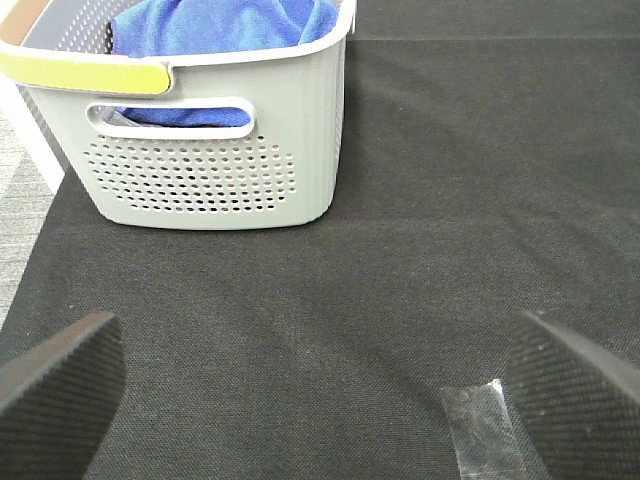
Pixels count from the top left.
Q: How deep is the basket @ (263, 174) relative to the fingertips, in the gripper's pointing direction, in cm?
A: 30.5
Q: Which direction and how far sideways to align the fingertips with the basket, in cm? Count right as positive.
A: -4.2
